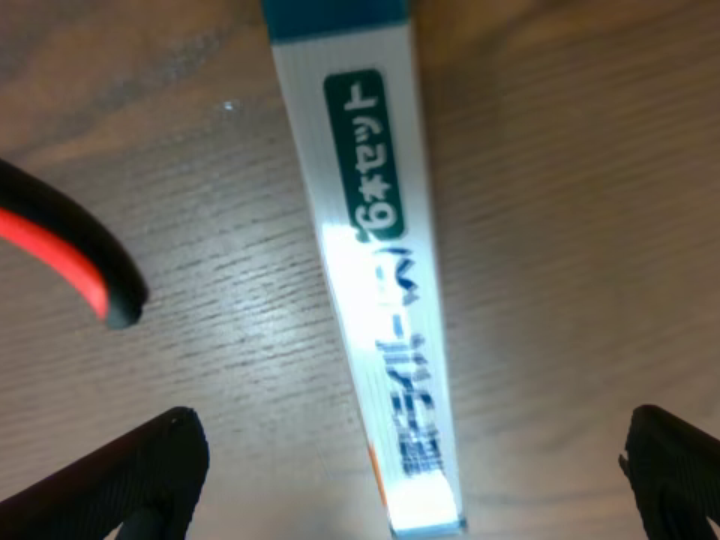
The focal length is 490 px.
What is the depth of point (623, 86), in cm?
14.9
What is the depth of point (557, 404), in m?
0.213
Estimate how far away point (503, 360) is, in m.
0.198
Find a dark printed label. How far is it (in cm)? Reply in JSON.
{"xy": [353, 89], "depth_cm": 7.2}
